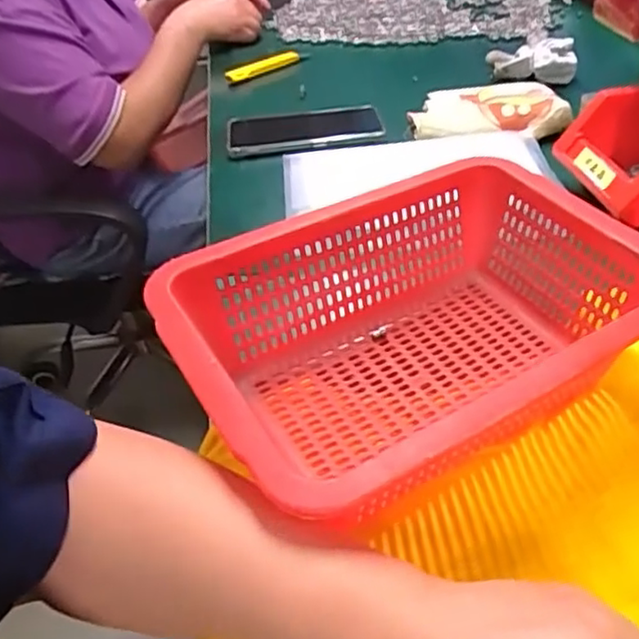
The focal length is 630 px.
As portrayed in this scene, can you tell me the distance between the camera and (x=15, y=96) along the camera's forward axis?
857mm

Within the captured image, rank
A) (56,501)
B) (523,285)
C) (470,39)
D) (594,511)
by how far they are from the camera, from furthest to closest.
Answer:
(470,39) → (523,285) → (594,511) → (56,501)

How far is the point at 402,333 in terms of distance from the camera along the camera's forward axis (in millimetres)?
435

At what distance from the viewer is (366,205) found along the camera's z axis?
16.17 inches

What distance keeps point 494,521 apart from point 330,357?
152mm

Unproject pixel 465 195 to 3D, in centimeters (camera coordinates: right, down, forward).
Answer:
(10.6, -8.9, 45.0)

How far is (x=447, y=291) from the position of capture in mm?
464

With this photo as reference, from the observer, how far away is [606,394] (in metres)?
0.376

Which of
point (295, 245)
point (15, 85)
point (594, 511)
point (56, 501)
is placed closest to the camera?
point (56, 501)

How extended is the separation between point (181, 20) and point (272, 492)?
87.3cm

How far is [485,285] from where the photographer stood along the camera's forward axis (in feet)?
1.517

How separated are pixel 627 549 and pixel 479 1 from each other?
1.063 meters

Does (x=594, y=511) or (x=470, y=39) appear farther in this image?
(x=470, y=39)

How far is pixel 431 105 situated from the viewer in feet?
2.390

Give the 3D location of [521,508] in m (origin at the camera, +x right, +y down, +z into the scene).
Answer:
(0.111, 0.103, 0.329)

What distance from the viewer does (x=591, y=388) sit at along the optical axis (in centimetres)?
37.8

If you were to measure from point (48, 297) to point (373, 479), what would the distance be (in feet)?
3.267

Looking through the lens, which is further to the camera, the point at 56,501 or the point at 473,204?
the point at 473,204

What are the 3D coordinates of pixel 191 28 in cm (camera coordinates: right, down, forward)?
(-17.4, -41.1, 95.0)

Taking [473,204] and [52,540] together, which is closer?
[52,540]

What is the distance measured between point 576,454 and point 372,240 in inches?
7.56

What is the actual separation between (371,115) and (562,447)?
499mm

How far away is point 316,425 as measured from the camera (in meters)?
0.384
